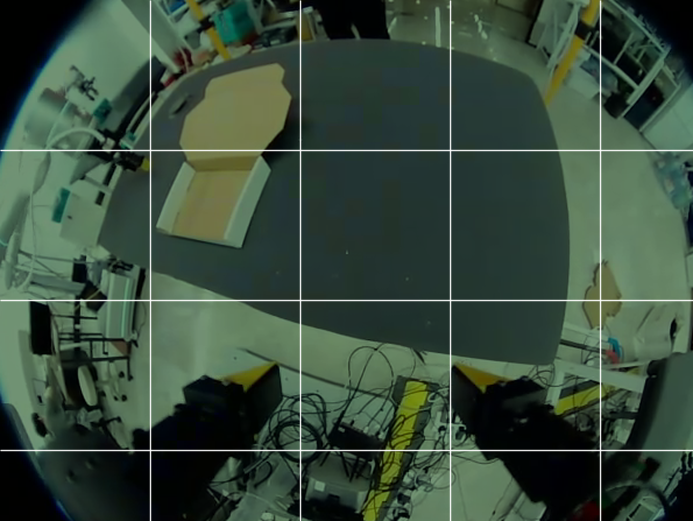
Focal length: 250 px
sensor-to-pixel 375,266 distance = 31.7cm.
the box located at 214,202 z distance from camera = 38.5cm.
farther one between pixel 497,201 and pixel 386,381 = Pixel 386,381.
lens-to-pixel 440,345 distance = 28.2cm.
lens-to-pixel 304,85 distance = 42.9cm.
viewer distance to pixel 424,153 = 34.3cm.
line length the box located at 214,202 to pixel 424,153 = 36.5cm.
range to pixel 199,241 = 37.7cm.
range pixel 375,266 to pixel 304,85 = 42.8cm.
